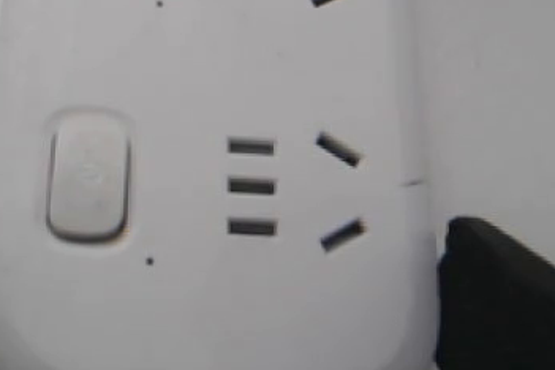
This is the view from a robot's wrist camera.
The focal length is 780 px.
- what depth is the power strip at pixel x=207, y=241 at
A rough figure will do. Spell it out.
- Five inches
